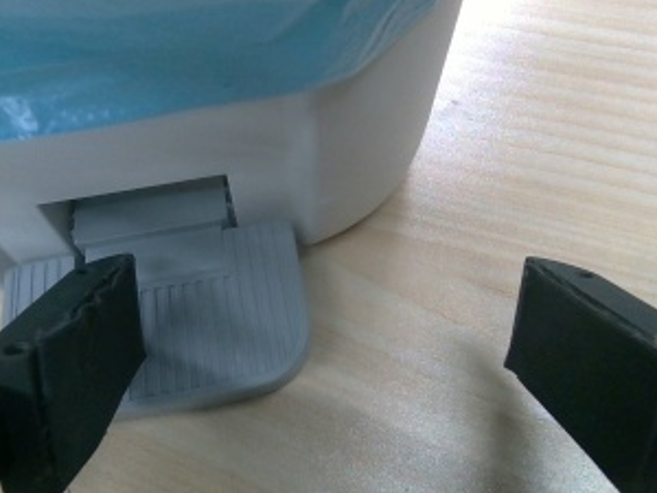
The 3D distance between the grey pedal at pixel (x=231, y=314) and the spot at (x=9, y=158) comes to 5.8 cm.
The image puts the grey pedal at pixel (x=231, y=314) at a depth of 11.4 cm.
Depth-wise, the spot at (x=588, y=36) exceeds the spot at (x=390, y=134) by 8.1 cm.
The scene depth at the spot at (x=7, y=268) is 10.6 cm.
